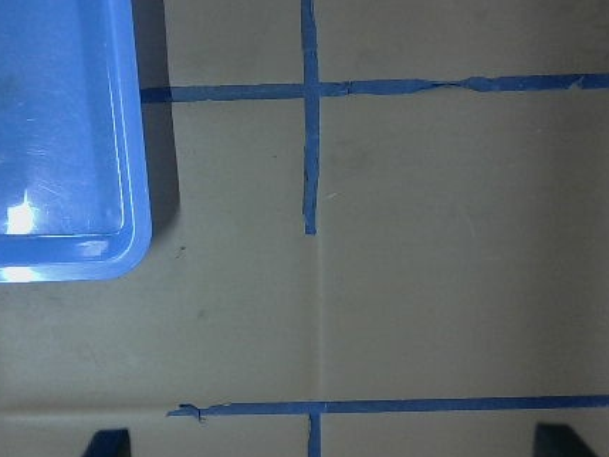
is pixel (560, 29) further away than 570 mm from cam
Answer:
No.
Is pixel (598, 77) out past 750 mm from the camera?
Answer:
No.
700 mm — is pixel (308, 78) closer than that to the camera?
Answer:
Yes.
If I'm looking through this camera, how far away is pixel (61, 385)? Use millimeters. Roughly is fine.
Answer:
500
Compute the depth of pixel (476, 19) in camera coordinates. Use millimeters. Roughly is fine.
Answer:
431
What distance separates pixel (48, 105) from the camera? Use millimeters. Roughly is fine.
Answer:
439
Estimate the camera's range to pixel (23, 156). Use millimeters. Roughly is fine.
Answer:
449
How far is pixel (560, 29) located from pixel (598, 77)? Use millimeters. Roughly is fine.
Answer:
42
